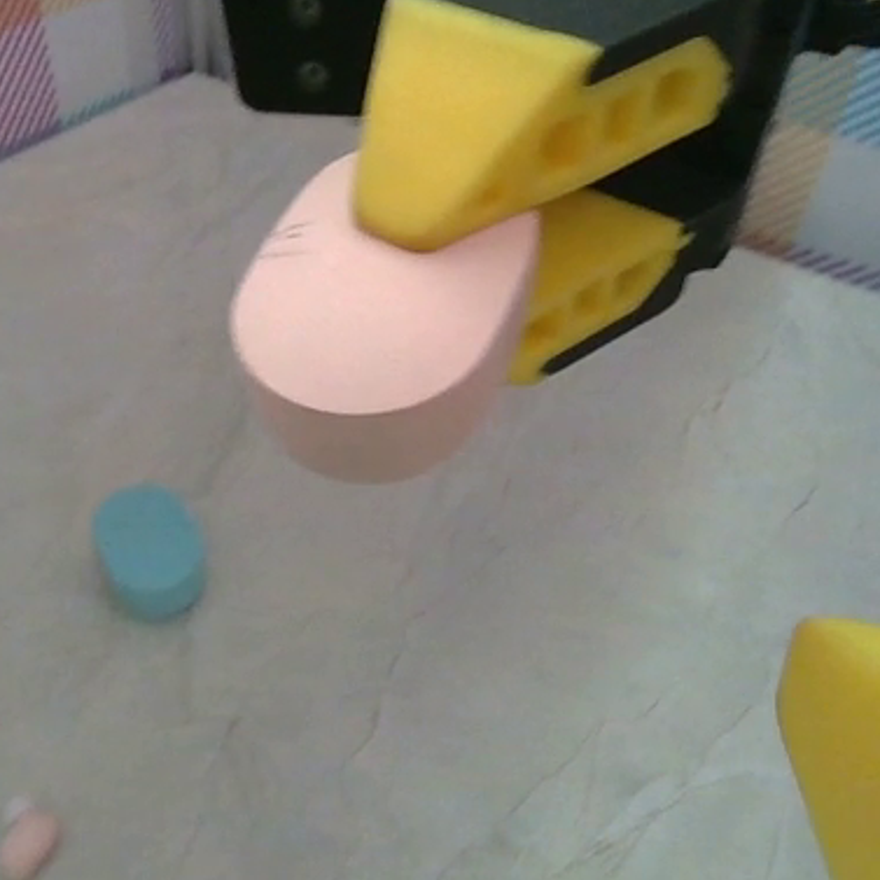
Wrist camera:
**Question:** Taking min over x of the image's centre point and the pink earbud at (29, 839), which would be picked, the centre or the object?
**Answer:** The object.

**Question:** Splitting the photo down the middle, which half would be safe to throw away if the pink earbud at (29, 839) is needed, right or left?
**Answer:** Right.

